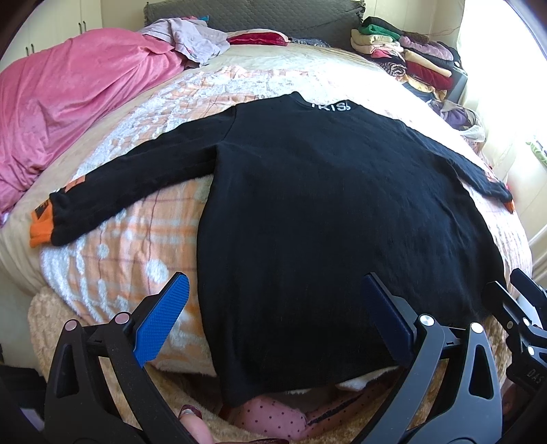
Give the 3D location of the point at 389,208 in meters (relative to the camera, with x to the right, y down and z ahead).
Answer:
(0.135, -0.011, 0.218)

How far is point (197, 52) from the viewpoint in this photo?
2.152 feet

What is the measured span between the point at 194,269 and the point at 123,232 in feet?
0.31

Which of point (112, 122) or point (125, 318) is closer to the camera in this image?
point (125, 318)

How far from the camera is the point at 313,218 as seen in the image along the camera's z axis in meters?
0.20

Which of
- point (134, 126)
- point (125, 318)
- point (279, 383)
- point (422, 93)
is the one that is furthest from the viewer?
point (422, 93)

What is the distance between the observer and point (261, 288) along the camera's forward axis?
0.17m

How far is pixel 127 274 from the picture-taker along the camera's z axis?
16.8cm

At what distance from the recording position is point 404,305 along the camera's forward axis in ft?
0.24

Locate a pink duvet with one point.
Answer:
(68, 102)

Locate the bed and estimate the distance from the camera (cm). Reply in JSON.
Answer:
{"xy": [239, 79], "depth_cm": 50.4}

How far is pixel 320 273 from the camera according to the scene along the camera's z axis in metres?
0.18

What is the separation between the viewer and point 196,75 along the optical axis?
538 millimetres

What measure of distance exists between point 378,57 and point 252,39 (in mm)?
993

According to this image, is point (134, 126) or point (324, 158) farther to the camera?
point (134, 126)

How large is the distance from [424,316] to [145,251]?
0.728 feet

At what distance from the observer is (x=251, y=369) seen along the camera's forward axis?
0.15 meters

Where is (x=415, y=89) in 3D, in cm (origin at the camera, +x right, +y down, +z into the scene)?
(116.8, -104.7, 118.2)

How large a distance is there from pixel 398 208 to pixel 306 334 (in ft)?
0.57

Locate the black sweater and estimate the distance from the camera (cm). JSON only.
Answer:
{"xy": [325, 222], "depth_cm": 20.3}
